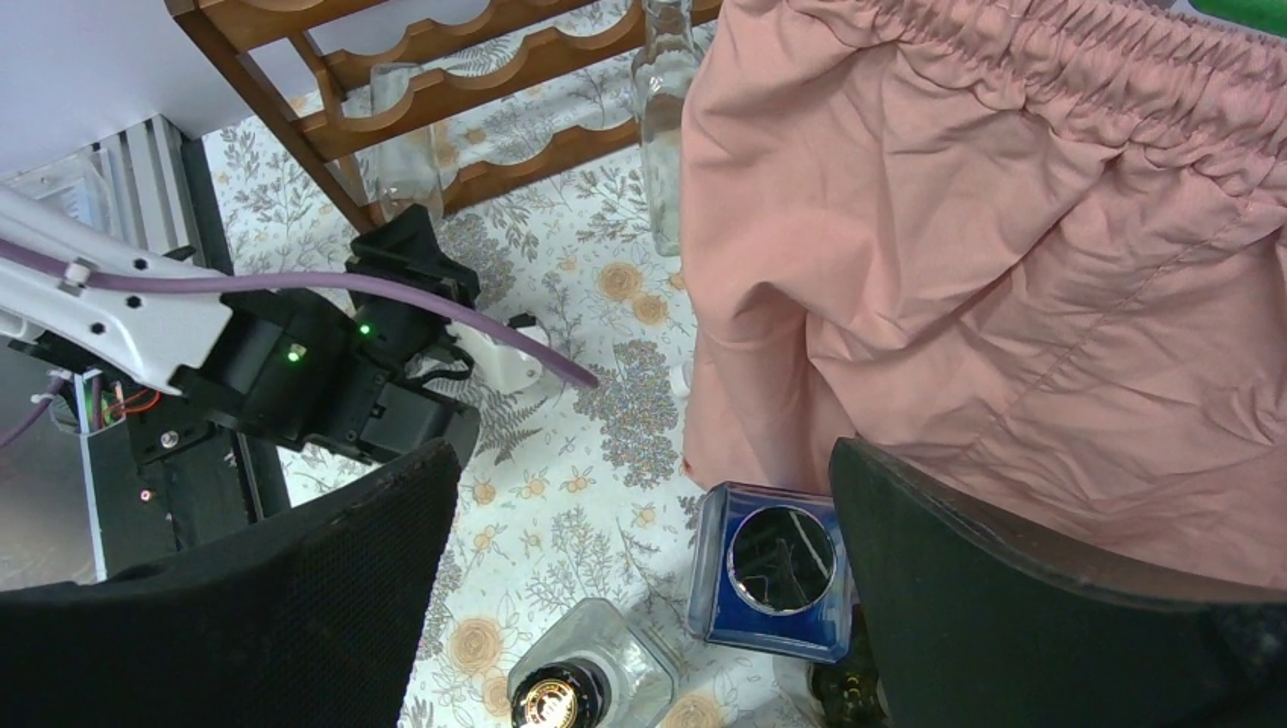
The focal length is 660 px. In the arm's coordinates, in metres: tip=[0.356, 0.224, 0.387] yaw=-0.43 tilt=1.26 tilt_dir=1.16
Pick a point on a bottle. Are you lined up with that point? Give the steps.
Bottle: at (668, 59)
Going straight down, the gripper lands at: (687, 584)
Gap right in the picture ≈ 0.002 m
Gap up in the picture ≈ 0.311 m
Picture right, in the arm's axes = (cos(yaw), sin(yaw)) = (cos(-0.43), sin(-0.43)) = (0.909, -0.417)
Picture up, in the arm's axes = (-sin(yaw), cos(yaw)) = (0.417, 0.909)
Move = gap right * picture right + gap up * picture up = 0.002 * (0.909, -0.417) + 0.311 * (0.417, 0.909) = (0.132, 0.282) m
Goal = tip + move = (0.356, 0.224) + (0.132, 0.282) = (0.488, 0.506) m
Distance to move = sqrt(0.132^2 + 0.282^2) = 0.311 m
Lined up (within 0.02 m)? 0.311 >= 0.02, so no
